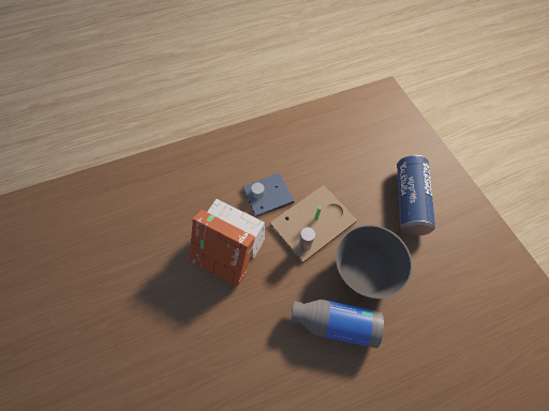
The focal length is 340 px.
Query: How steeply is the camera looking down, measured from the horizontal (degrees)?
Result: 63
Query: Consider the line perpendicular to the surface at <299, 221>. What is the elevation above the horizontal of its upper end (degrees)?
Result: 90
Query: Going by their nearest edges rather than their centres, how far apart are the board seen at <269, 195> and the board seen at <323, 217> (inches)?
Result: 0.3
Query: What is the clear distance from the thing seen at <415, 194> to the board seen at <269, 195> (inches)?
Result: 7.0
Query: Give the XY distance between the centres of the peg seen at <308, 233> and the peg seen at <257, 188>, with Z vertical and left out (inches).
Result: 4.9
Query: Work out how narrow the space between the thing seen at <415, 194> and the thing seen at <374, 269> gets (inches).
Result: 1.6
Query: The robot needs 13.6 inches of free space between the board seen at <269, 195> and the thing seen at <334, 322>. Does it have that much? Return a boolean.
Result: False
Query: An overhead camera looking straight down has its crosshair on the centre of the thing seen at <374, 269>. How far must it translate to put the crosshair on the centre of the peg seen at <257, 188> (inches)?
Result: 8.6
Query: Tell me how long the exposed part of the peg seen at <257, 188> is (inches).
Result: 0.7
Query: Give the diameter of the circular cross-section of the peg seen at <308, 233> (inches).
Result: 0.8
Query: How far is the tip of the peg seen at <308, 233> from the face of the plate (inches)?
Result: 2.0
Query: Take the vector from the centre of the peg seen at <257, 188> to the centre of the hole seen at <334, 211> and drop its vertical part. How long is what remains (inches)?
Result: 5.4
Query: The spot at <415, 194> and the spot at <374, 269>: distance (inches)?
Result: 5.5
